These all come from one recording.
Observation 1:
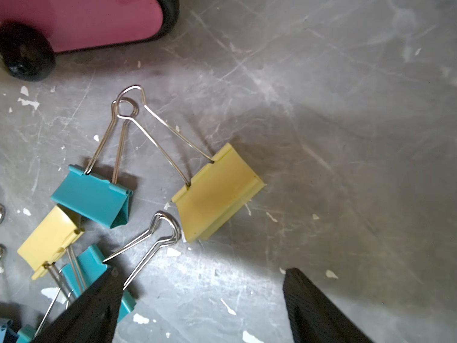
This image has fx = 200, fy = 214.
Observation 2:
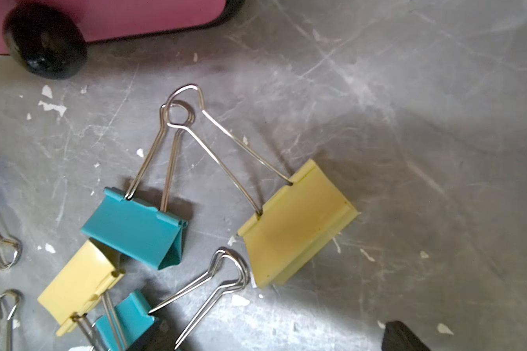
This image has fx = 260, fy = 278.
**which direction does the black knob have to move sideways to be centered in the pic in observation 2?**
Right.

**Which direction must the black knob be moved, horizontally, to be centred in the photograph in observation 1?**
Right.

